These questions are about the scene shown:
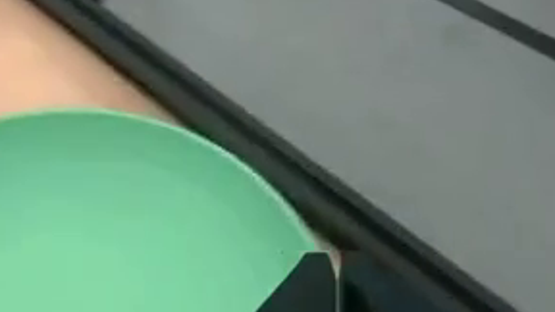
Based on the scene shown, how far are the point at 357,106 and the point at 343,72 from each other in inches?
5.05

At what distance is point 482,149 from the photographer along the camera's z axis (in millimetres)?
1504

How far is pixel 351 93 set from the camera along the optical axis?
5.328 ft

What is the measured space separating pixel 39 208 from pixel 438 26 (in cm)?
165.0

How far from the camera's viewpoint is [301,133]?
5.048 ft

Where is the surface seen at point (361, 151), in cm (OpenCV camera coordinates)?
(20.1, -1.1, 150.7)

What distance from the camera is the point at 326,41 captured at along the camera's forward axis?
68.67 inches

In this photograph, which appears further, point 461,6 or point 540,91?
point 461,6

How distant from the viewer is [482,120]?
5.117 ft

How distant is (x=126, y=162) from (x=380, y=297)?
0.209 metres

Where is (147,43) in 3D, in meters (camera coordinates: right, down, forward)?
(-0.071, -0.061, 0.342)

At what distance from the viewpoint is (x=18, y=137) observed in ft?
0.905

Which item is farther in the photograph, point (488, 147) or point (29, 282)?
point (488, 147)

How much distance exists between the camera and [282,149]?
0.968ft

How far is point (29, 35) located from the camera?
373 millimetres

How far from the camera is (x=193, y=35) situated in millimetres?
1771

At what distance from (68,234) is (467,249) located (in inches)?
46.65

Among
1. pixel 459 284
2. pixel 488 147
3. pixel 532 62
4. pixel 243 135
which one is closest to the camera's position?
pixel 459 284

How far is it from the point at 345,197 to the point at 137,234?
93mm

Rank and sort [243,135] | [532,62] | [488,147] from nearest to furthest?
[243,135], [488,147], [532,62]

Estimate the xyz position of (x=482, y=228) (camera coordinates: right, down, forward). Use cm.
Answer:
(45.1, 16.0, 137.1)

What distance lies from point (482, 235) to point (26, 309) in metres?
1.233
